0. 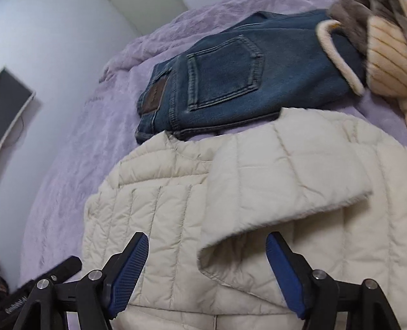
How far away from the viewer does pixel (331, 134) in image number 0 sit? 150 millimetres
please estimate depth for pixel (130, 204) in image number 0 257 millimetres
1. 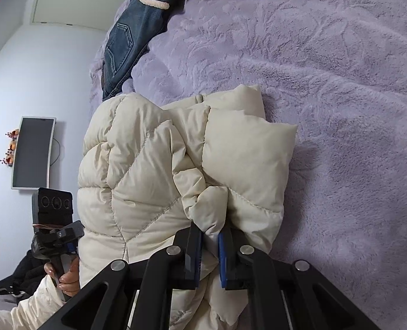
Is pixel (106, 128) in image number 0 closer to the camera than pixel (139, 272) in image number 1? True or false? false
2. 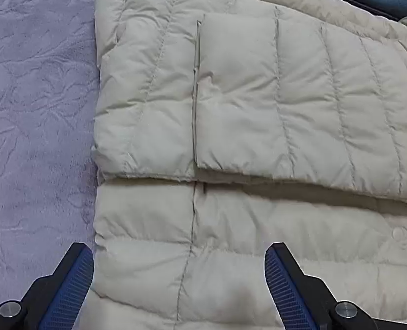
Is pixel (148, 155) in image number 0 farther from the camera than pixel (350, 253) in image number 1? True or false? true
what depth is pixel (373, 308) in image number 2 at 160 millimetres
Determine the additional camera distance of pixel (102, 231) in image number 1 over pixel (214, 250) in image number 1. 38 millimetres
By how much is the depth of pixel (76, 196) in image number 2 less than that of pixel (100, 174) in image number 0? 208 millimetres
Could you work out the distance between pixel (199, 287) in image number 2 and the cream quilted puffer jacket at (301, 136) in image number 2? 105 millimetres
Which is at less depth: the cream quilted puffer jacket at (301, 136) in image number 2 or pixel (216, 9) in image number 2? the cream quilted puffer jacket at (301, 136) in image number 2
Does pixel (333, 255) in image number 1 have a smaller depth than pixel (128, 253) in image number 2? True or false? true
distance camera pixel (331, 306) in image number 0 46 millimetres
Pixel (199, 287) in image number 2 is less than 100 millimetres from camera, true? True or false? false
